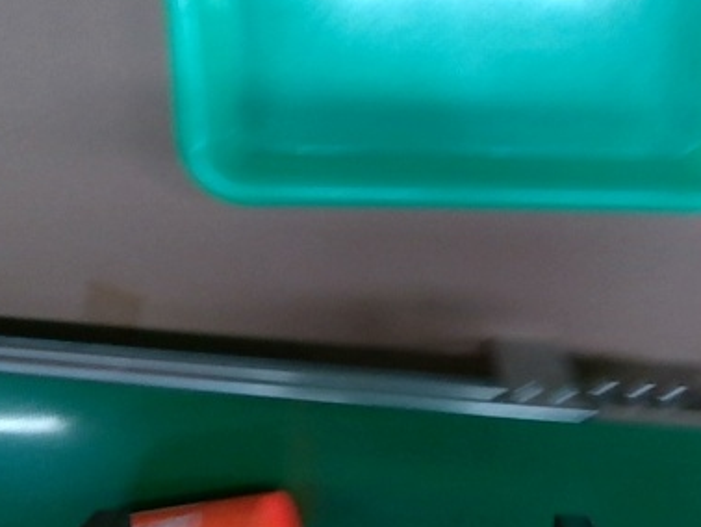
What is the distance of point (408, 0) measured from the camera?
30.8 centimetres

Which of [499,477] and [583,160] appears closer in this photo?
[499,477]

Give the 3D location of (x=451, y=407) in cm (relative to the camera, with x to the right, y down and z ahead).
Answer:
(4.1, 5.8, 28.8)

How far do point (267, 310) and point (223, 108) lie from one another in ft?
0.328

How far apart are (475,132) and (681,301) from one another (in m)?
0.128

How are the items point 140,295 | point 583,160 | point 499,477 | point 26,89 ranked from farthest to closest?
point 140,295, point 26,89, point 583,160, point 499,477

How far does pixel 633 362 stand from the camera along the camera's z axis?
0.345m

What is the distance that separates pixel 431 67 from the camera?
12.41 inches

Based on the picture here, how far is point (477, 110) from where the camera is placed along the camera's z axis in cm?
31.8

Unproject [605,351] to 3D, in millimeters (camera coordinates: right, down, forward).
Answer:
(125, 43, 345)

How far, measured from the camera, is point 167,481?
1.030 ft

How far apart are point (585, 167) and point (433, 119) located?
71 mm

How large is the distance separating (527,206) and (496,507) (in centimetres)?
12.9

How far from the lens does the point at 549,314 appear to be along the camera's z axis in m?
0.342

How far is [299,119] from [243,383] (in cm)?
12.0

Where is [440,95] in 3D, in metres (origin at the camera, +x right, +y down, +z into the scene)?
(0.040, -0.075, 0.318)

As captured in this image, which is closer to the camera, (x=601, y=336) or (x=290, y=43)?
(x=290, y=43)

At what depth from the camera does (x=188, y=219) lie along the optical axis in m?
0.349

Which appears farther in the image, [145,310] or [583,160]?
[145,310]

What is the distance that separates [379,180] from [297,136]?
0.045 meters

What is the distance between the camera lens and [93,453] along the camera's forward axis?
0.313 metres

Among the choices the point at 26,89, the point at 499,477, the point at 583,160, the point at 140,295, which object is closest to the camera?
the point at 499,477

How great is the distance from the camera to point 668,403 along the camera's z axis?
11.37 inches
